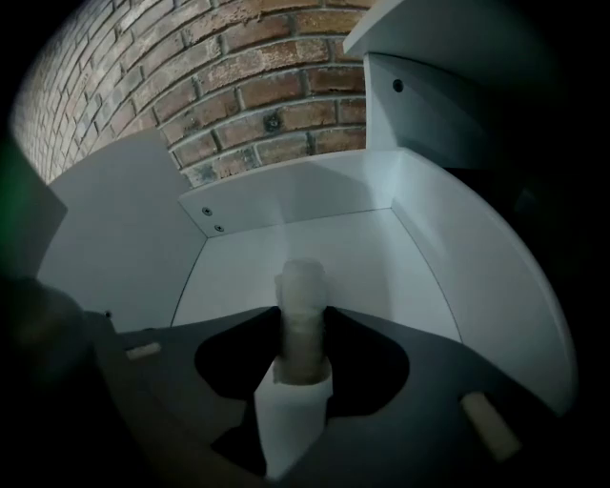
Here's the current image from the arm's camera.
Order the spot at (x=376, y=182) and the spot at (x=352, y=148) by distance to the camera: which is closest?

The spot at (x=376, y=182).

which of the spot at (x=241, y=256) and the spot at (x=238, y=231) does the camera see from farther away

The spot at (x=238, y=231).

Which one is deeper in the image, the spot at (x=237, y=222) or the spot at (x=296, y=355)?

The spot at (x=237, y=222).

What distance is the spot at (x=326, y=108) from the camera at?

21.1 centimetres.

Distance from the spot at (x=326, y=108) to the spot at (x=238, y=231)?

27.1 centimetres.

